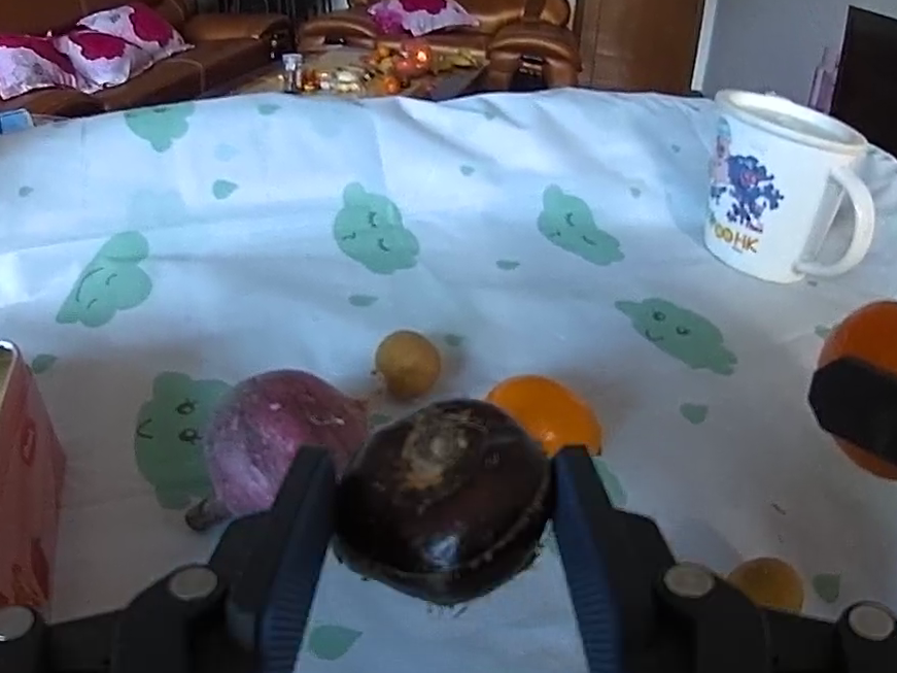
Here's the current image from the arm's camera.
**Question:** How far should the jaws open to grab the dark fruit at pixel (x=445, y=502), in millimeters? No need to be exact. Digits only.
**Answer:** 39

